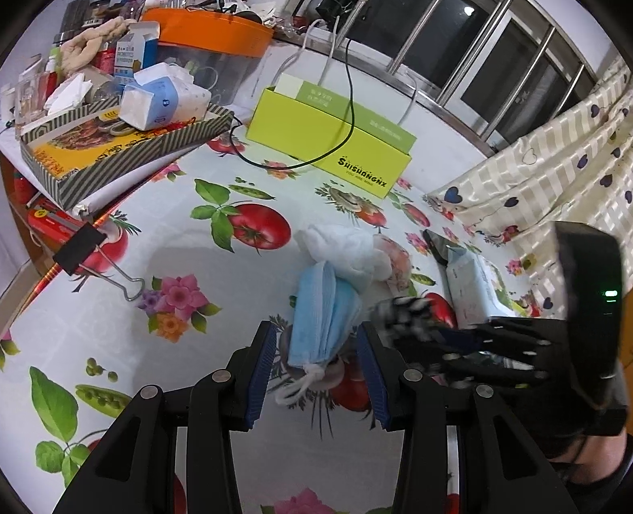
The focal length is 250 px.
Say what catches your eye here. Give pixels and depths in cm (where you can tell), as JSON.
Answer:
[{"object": "black-and-white striped cloth", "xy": [408, 310], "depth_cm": 15.8}, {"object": "yellow-green box", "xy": [326, 146], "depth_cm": 38.0}, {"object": "flowered tablecloth", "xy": [161, 253], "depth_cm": 17.5}, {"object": "black binder clip", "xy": [79, 248]}]

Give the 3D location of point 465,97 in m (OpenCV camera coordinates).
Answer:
(0.394, -0.425, 0.470)

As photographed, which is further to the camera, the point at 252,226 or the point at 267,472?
the point at 252,226

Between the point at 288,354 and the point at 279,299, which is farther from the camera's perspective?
the point at 279,299

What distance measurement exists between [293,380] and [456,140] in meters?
0.610

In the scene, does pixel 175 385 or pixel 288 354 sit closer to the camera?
pixel 175 385

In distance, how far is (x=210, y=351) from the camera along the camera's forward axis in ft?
0.477

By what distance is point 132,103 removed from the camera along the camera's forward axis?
23.7 centimetres

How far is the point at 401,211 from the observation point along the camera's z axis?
0.439 meters

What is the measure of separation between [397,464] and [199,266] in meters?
0.223

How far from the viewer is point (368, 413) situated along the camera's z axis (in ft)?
0.520

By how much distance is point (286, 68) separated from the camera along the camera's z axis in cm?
45.6

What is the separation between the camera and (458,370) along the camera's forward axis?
11.5cm

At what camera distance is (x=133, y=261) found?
15.8 cm

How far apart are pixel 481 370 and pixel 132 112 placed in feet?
1.574

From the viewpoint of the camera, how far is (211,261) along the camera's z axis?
193 mm

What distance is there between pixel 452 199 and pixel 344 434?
0.596 m

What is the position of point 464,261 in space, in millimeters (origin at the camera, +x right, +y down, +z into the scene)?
(209, 5, 308)
